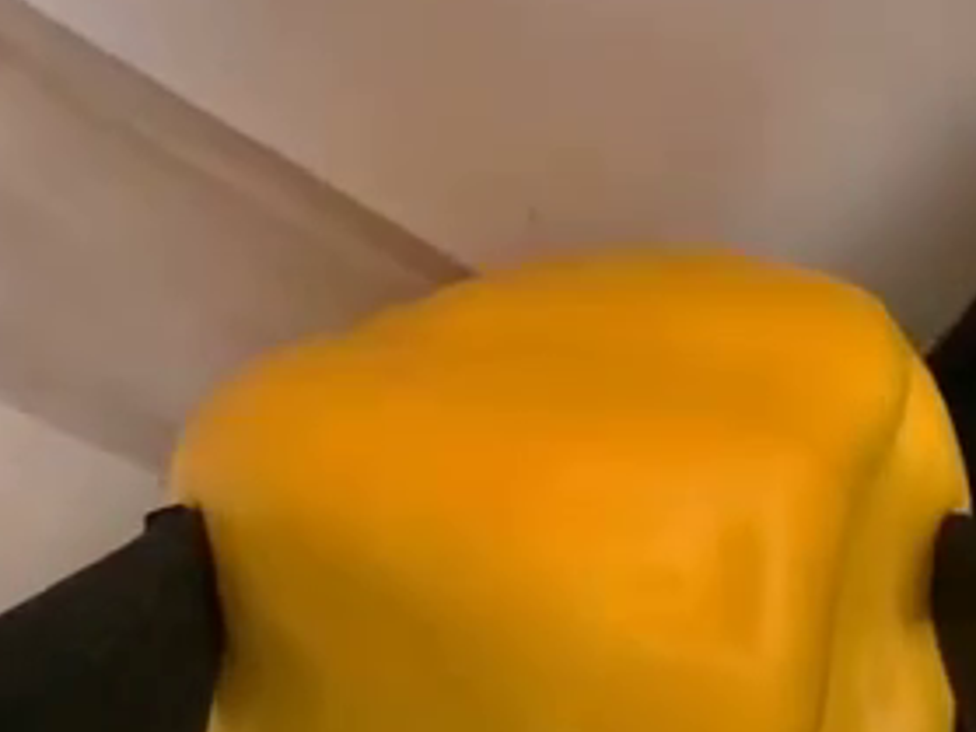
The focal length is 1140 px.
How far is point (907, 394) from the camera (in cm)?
10.5
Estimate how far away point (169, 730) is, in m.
0.09
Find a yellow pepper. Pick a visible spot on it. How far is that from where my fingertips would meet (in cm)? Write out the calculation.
Where the fingertips would meet: at (602, 554), depth: about 10.9 cm
Yellow pepper: at (575, 495), depth: about 9.2 cm
Forward = object depth - fingertip depth = 9.2 - 10.9 = -1.7 cm
Right of the fingertips: about -0.4 cm
Down from the fingertips: about -0.8 cm
Distance = sqrt(forward^2 + right^2 + down^2) = sqrt((-1.7)^2 + (-0.4)^2 + (-0.8)^2) = 1.9 cm
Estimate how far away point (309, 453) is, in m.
0.10
